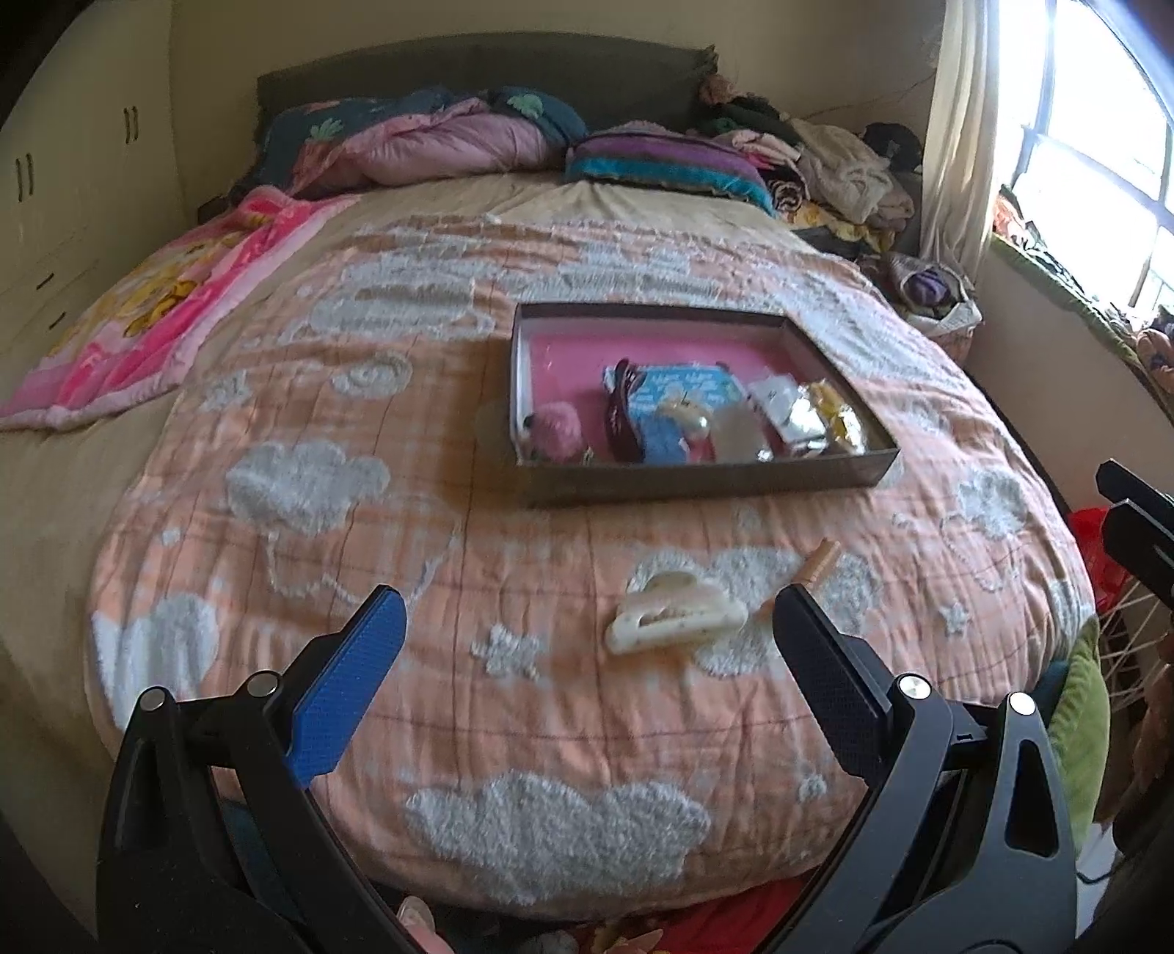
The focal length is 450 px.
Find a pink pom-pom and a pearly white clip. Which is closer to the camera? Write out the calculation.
Pink pom-pom: pixel (556, 432), depth ≈ 29.9 cm
Pearly white clip: pixel (679, 607), depth ≈ 22.8 cm
Depths: 22.8 < 29.9
Closer: pearly white clip
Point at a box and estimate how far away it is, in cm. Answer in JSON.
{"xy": [564, 346], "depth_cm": 42.8}
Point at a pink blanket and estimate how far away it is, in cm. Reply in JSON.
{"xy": [271, 227], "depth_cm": 67.0}
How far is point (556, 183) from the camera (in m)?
1.058
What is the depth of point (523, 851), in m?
0.162
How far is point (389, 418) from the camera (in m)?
0.337
